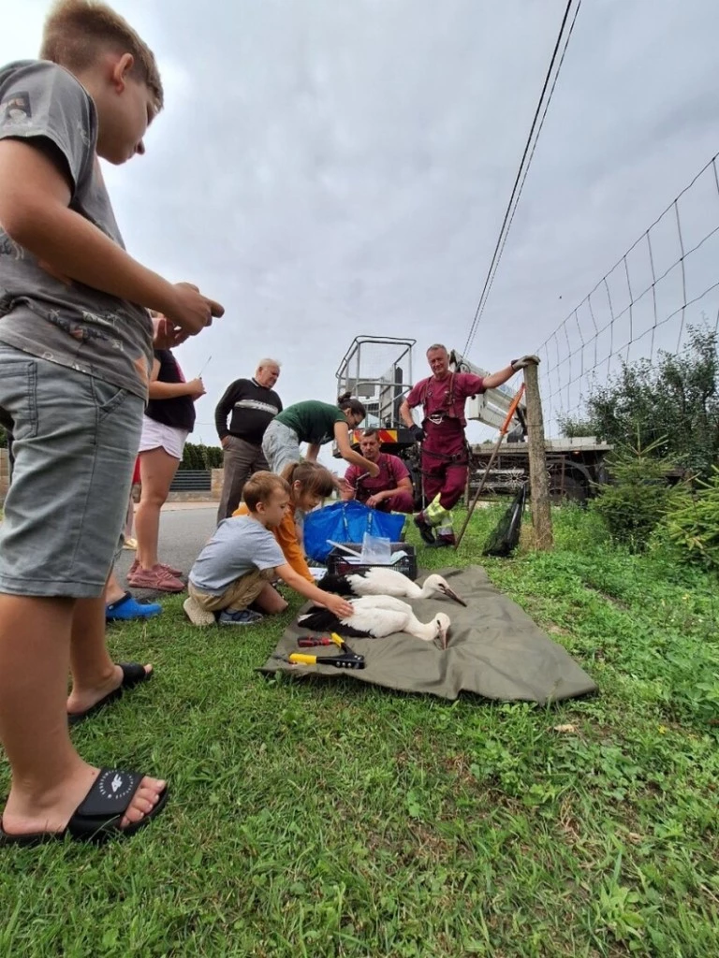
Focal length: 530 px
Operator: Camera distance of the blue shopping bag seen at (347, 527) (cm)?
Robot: Roughly 362.2 centimetres.
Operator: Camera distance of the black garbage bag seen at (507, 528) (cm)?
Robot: Roughly 373.7 centimetres.
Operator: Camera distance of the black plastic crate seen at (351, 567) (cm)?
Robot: Roughly 298.9 centimetres.
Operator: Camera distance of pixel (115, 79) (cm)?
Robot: Roughly 124.6 centimetres.
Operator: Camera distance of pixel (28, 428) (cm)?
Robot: Roughly 113.3 centimetres.
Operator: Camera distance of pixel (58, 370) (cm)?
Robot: Roughly 114.9 centimetres.
